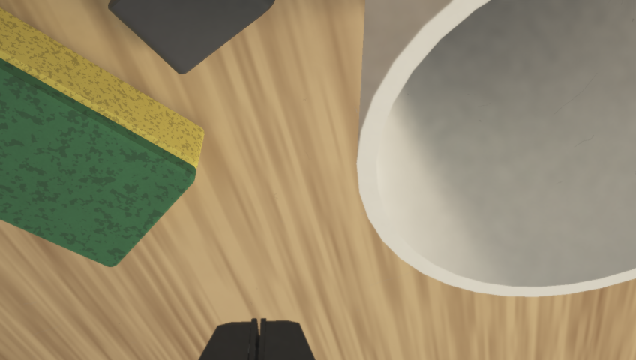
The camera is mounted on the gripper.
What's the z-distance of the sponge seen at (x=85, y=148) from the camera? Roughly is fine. 18cm
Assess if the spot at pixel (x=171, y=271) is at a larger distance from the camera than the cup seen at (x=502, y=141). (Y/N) Y
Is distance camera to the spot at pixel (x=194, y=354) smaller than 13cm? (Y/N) N
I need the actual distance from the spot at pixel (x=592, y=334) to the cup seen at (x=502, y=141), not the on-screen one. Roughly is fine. 22cm
